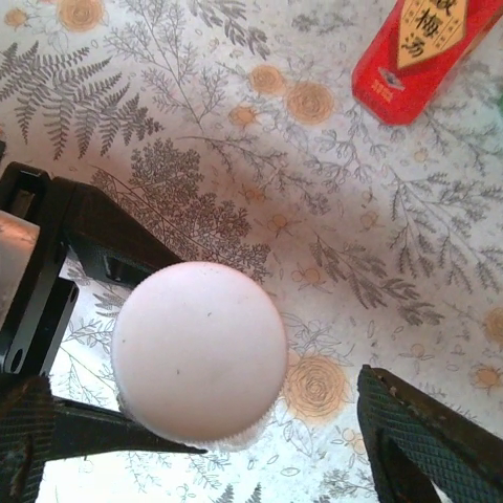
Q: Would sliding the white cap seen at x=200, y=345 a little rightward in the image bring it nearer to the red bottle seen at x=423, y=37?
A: yes
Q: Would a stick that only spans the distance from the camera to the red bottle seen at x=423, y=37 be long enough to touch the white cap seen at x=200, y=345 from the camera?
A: yes
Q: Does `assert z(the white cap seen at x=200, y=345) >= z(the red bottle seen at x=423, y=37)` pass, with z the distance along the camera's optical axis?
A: no
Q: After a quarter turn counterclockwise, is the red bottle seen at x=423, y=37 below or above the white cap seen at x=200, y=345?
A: above
